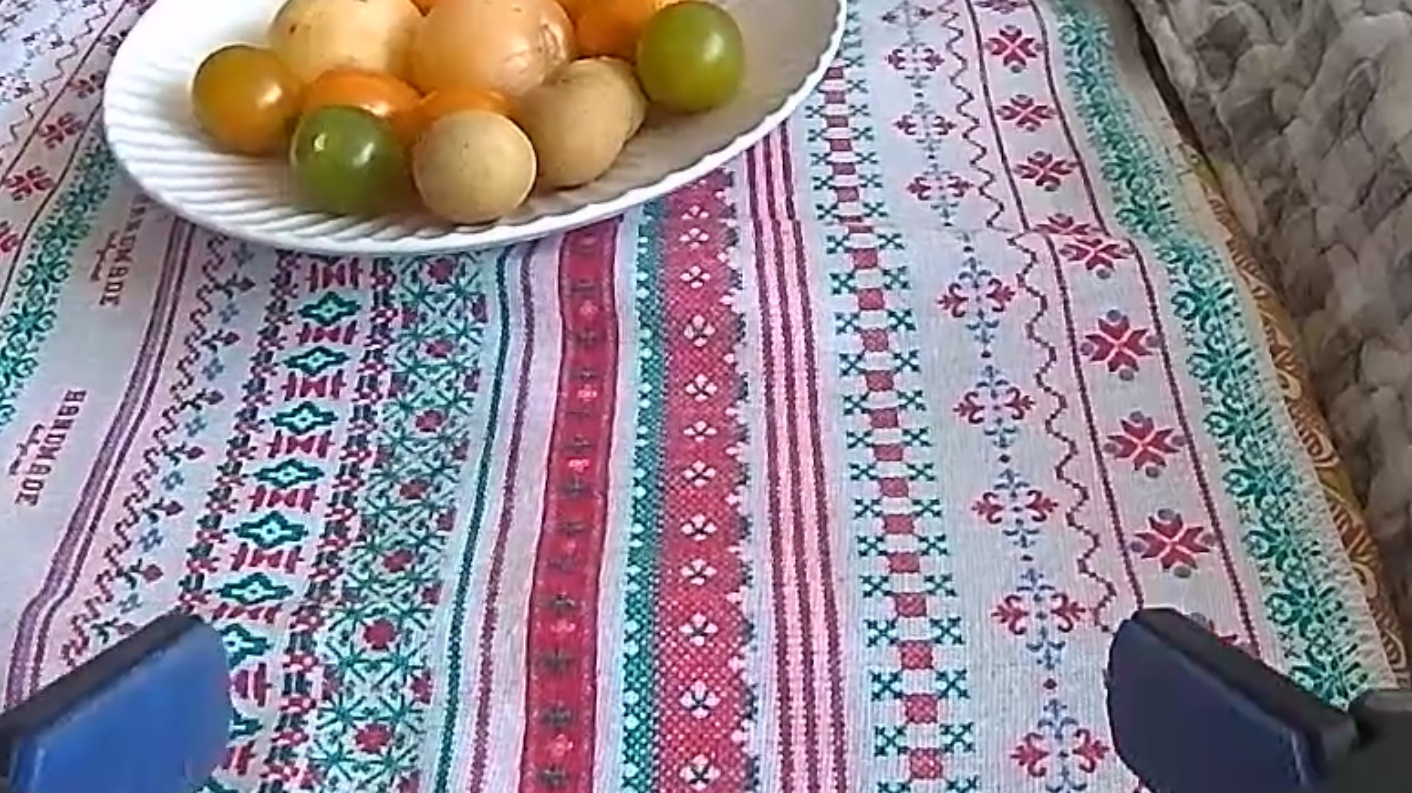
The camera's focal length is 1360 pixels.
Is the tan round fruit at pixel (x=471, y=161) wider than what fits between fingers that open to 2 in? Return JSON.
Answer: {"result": false}
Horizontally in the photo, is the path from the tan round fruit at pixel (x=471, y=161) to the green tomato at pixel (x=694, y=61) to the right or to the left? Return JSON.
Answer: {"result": "right"}
